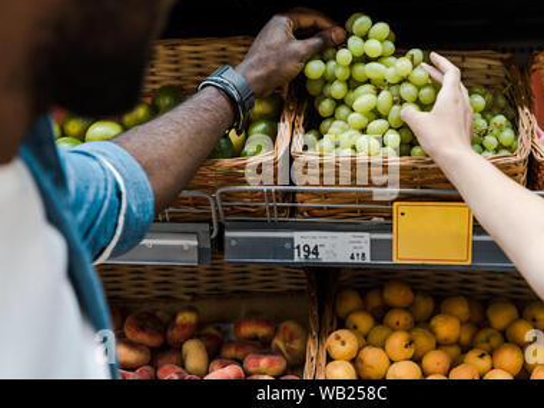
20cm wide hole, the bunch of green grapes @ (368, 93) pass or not Yep
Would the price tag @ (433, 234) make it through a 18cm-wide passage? Yep
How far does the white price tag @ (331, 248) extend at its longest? Approximately 8.5cm
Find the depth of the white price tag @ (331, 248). Approximately 106.1cm
